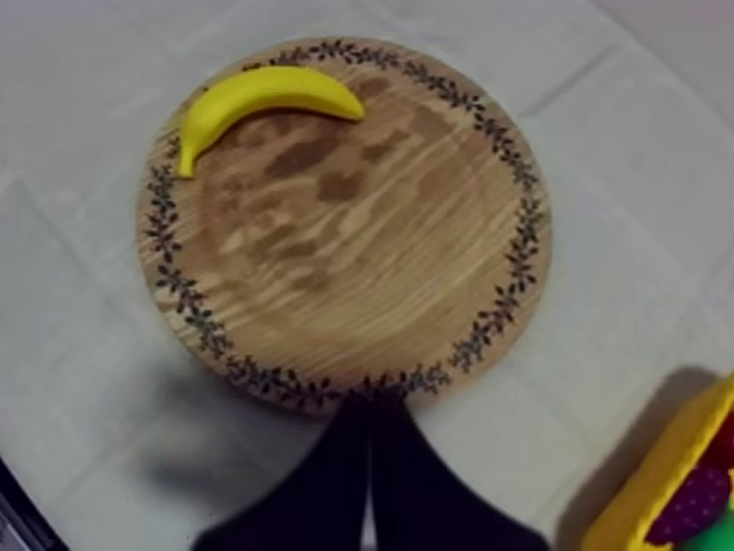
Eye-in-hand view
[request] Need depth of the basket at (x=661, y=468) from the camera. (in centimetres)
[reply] Around 31.5 centimetres.
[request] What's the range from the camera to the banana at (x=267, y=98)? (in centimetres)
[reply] Somewhere near 41.1 centimetres.
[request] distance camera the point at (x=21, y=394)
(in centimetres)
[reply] About 34.6 centimetres from the camera.
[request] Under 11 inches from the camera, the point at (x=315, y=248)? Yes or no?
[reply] no
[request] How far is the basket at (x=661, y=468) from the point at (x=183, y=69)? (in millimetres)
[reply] Roughly 477 millimetres.
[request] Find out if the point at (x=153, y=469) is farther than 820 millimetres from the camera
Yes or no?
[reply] no
